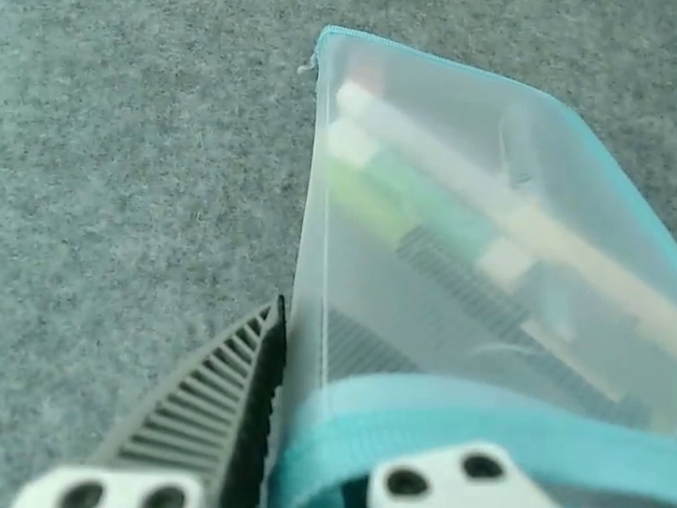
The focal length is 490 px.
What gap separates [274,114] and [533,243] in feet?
0.38

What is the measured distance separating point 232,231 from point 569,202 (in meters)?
0.14

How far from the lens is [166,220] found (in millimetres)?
181

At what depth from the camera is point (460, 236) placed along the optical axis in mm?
186

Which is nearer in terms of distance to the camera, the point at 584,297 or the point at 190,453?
the point at 190,453

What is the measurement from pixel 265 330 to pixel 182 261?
0.249ft

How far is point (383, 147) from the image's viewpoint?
7.67 inches

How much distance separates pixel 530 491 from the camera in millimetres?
72

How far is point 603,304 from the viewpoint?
188 millimetres

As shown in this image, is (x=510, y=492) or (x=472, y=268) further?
(x=472, y=268)

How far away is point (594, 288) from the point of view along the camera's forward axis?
7.51 inches

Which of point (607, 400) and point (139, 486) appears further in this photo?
point (607, 400)

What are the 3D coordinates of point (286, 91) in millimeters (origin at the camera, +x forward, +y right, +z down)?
(205, -22, -68)

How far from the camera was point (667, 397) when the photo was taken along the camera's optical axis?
0.597ft

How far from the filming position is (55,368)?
0.17 m

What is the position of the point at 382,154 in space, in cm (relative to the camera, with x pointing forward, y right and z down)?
(19.3, 1.7, -3.9)

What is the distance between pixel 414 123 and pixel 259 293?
0.312ft

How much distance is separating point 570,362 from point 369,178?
0.323ft

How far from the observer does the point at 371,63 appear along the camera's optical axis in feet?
0.71

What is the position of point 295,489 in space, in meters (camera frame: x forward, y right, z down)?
(0.086, -0.007, 0.041)
